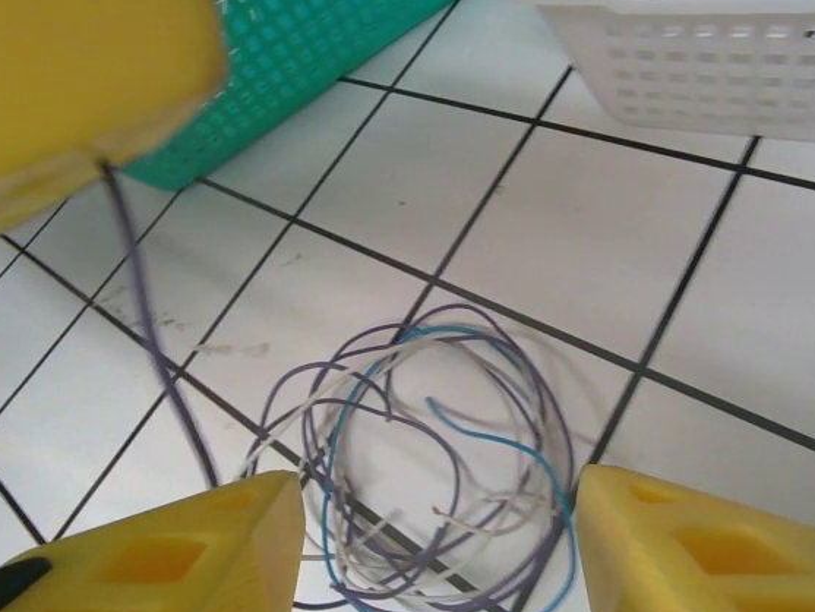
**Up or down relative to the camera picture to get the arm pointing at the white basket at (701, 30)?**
Up, toward the white basket at (701, 30).

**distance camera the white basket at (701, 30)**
Approximately 18.5 cm.

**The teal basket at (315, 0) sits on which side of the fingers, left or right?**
Left!

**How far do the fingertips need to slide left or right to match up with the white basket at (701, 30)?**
8.6 cm right to line up with the white basket at (701, 30).

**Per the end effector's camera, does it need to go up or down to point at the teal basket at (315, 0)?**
Up, in the image.

